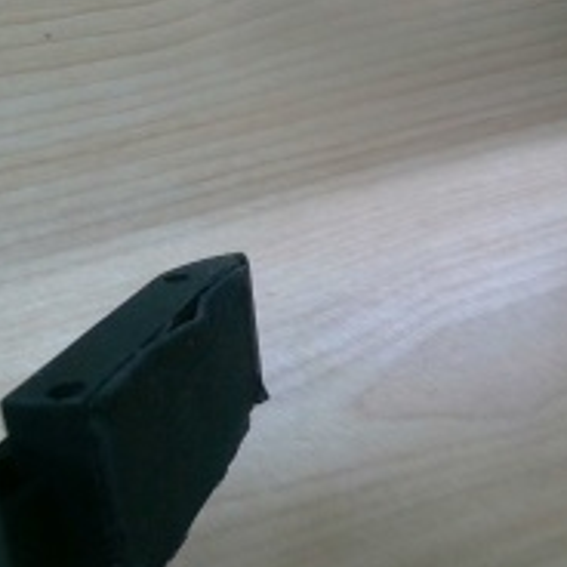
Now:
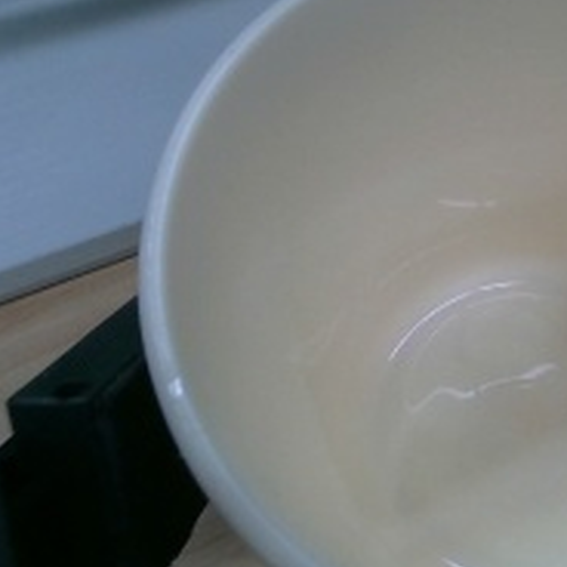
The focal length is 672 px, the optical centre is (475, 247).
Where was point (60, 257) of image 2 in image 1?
out of view
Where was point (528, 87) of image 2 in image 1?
out of view
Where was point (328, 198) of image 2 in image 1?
out of view
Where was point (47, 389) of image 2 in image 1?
on the gripper
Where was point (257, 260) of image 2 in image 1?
out of view
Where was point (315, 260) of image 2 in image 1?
out of view
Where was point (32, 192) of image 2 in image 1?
out of view
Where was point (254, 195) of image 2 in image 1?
out of view
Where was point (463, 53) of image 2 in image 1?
out of view
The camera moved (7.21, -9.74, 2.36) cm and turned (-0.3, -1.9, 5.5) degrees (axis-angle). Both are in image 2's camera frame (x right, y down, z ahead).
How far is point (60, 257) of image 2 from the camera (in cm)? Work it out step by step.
Match in image 1: out of view, so can't triangulate
Depth ≈ 16.9 cm
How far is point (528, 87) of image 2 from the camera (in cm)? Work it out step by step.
Match in image 1: out of view, so can't triangulate
Depth ≈ 9.9 cm
